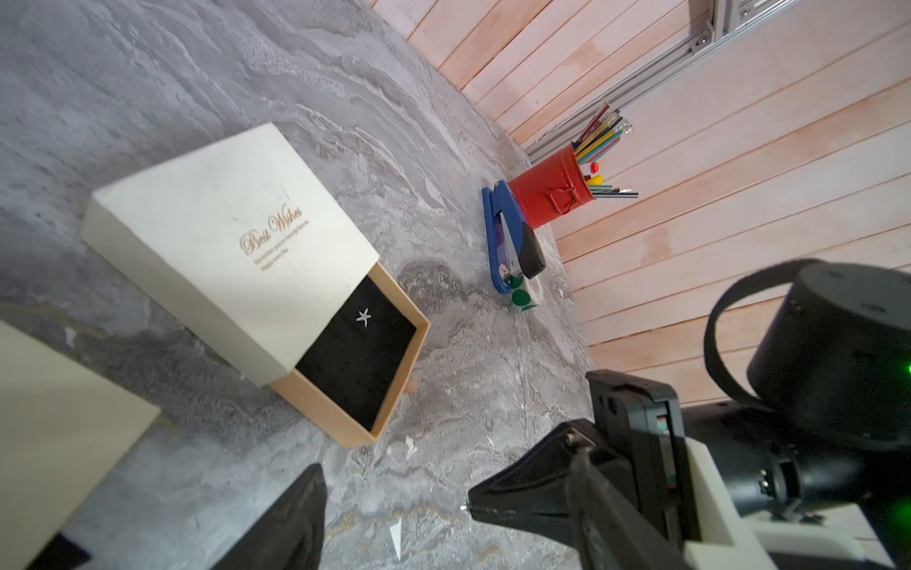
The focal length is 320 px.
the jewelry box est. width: 96 millimeters
